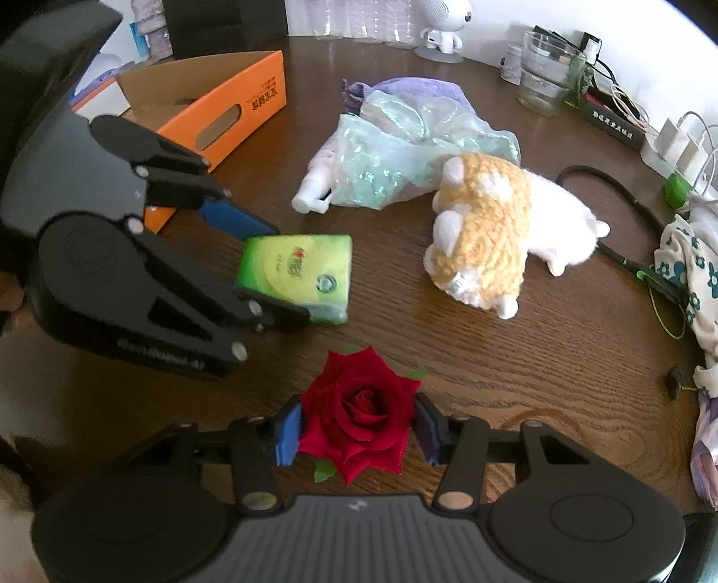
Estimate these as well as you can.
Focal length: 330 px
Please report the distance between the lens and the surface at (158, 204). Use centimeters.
around 14.3 cm

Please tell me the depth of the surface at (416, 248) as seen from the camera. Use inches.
around 8.5 in

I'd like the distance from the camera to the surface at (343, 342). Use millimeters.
around 186 mm

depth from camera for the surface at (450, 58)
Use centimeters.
around 39.6 cm

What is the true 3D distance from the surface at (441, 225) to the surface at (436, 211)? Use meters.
around 0.059 m

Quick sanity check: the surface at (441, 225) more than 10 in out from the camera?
no

